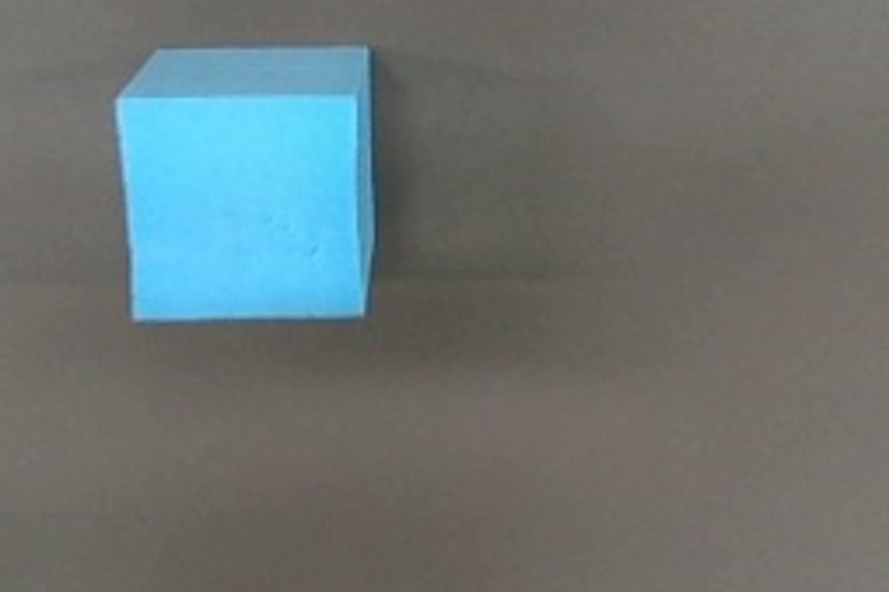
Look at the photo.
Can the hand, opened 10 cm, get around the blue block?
yes
